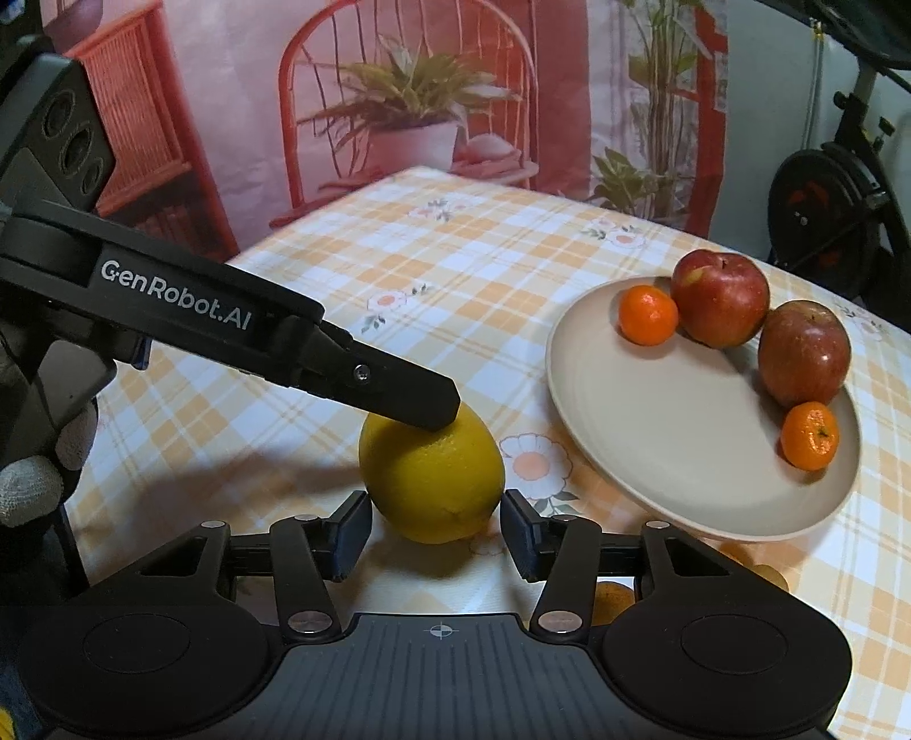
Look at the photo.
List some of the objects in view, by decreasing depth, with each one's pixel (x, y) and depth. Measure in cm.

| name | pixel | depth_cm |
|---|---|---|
| small orange tangerine | [648, 316] | 22.5 |
| red apple | [722, 300] | 19.8 |
| beige plate | [686, 427] | 19.7 |

